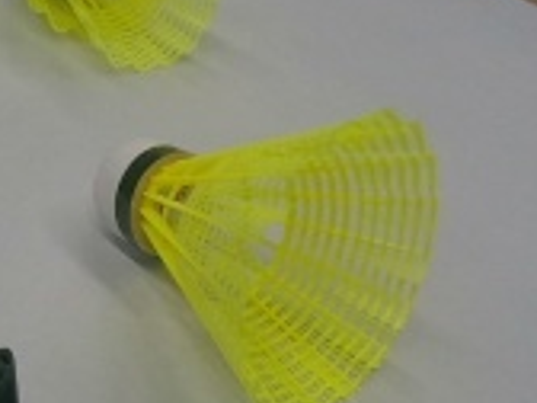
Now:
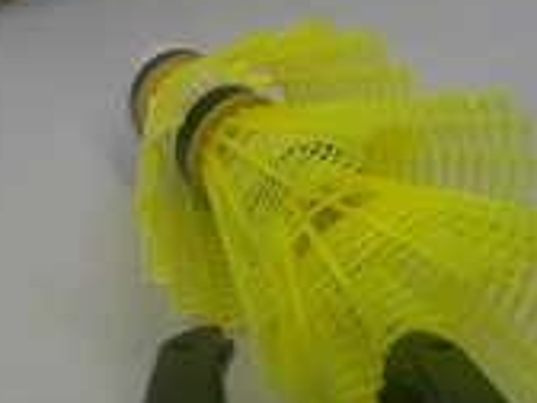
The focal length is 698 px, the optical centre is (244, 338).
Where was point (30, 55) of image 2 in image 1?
out of view
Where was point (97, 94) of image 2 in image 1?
out of view
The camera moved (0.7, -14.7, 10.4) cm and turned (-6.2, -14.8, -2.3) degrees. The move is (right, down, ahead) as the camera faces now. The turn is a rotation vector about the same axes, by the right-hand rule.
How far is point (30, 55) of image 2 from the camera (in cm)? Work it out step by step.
Same point in image 1: out of view, so can't triangulate
Depth ≈ 21.6 cm
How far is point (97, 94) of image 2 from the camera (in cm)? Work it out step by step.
Same point in image 1: out of view, so can't triangulate
Depth ≈ 20.5 cm
